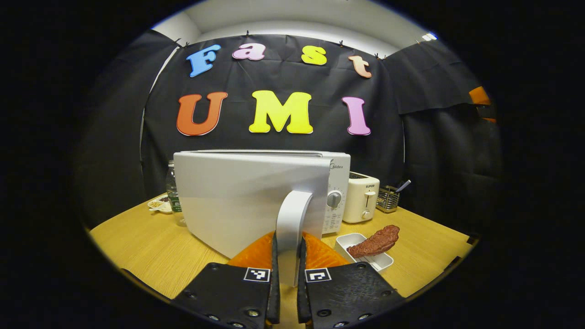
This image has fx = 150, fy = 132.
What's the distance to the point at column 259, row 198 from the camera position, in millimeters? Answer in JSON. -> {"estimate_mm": 138}
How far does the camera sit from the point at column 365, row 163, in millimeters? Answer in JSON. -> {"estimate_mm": 775}
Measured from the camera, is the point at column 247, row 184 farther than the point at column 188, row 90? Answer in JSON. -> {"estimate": false}
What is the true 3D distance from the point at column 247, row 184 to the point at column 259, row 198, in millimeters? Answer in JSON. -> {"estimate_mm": 20}
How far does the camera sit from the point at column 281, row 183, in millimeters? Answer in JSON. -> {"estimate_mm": 129}
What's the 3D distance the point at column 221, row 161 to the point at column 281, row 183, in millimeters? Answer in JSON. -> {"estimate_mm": 76}
